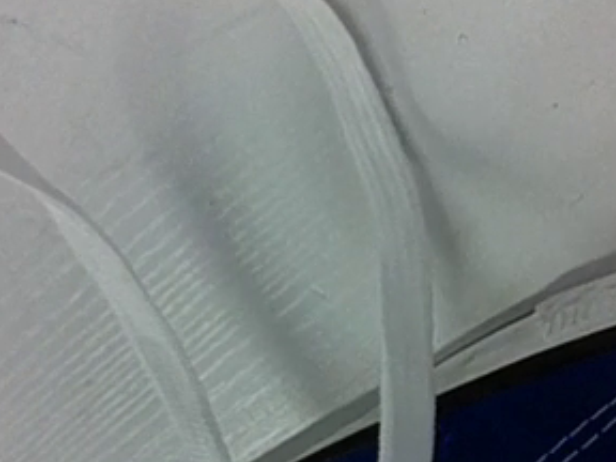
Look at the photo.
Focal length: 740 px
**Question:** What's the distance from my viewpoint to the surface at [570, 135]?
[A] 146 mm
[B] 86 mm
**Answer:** A

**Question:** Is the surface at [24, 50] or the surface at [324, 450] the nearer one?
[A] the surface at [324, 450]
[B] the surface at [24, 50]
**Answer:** A

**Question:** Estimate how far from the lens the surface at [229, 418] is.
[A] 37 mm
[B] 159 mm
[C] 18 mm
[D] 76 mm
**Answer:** B

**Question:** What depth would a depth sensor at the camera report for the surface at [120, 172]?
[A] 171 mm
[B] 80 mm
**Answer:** A

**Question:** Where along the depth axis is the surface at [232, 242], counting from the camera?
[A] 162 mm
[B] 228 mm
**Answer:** A

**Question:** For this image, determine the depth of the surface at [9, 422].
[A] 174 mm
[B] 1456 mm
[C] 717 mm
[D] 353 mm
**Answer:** A

